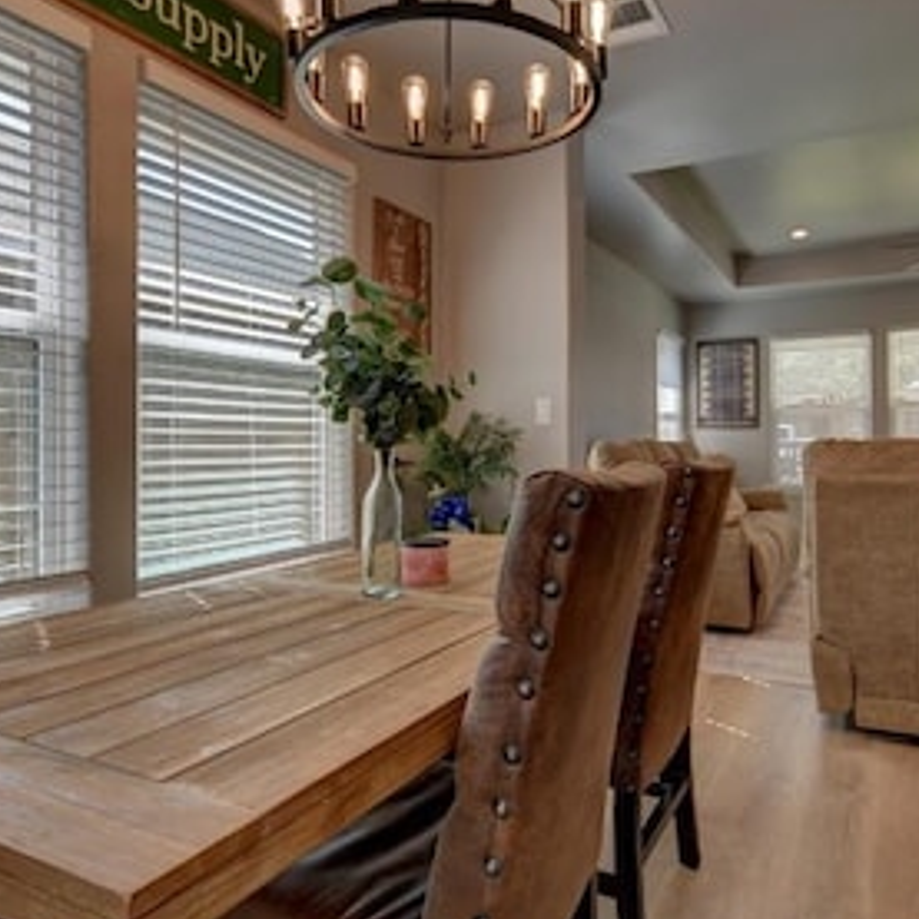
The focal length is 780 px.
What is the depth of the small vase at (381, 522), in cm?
168.6
